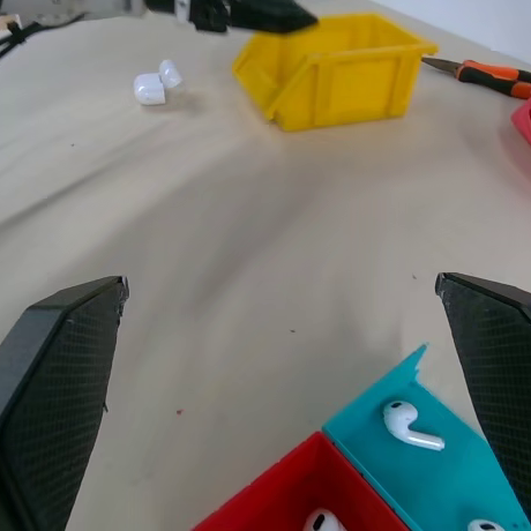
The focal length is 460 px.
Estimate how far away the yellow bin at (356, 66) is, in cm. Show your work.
Actual size ≈ 19.2 cm
Edge pixels: (241, 83), (421, 58)
Apparent size = sqrt((421 - 241)^2 + (83 - 58)^2) = 182 px
Depth = focal length * actual size / apparent size = 460 * 19.2 / 182 = 48.5 cm
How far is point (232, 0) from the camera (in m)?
0.343
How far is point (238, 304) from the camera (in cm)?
29.3
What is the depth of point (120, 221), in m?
0.355
